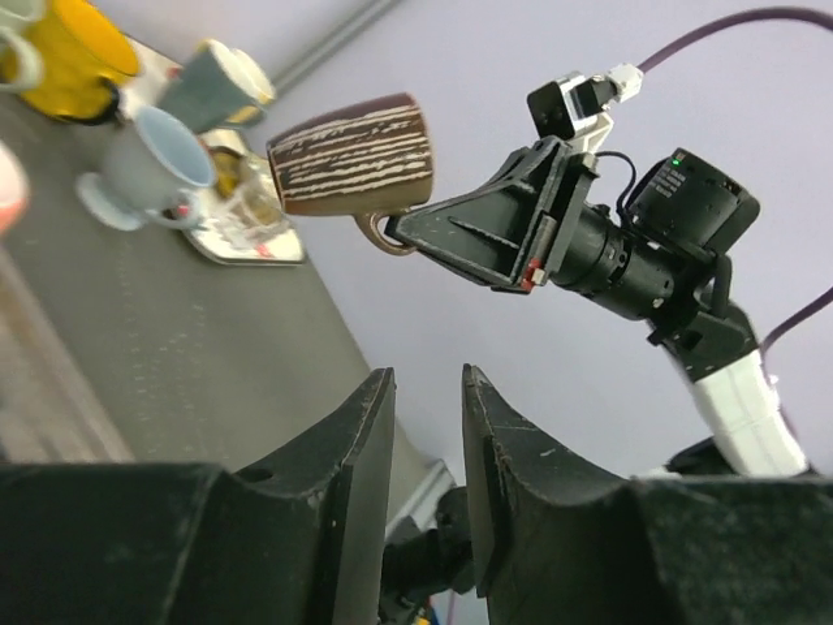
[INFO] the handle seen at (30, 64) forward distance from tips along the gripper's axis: 0.306m.
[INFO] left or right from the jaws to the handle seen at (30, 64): Left.
